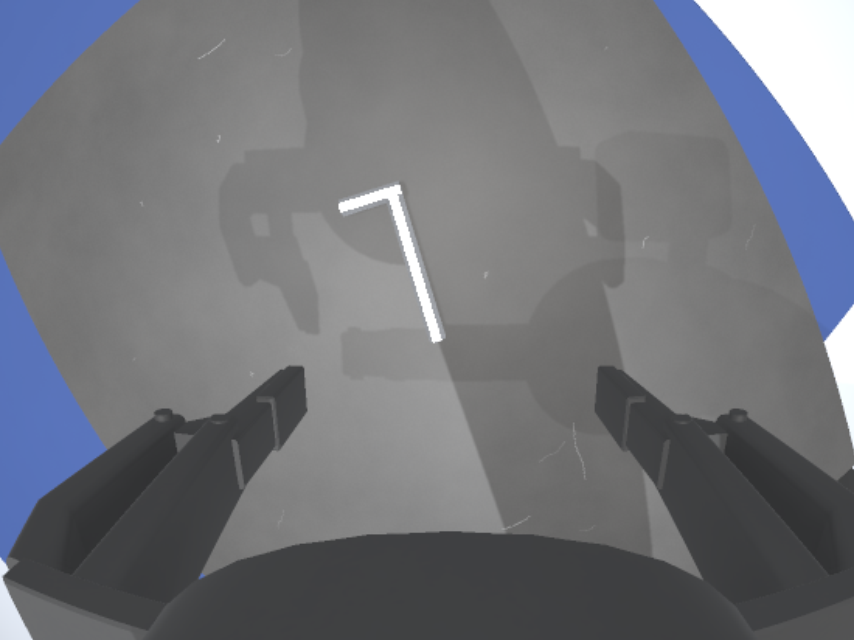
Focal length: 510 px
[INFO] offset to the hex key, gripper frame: 1.5 centimetres left, 4.0 centimetres up, 3.2 centimetres forward.
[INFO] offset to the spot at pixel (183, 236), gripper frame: 10.5 centimetres left, 4.6 centimetres up, 3.8 centimetres forward.
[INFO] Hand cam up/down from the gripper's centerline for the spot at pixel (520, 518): Down.
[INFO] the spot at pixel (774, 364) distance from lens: 18.6 centimetres.
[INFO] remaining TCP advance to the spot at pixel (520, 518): 3.7 centimetres.
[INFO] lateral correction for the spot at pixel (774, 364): 13.9 centimetres right.
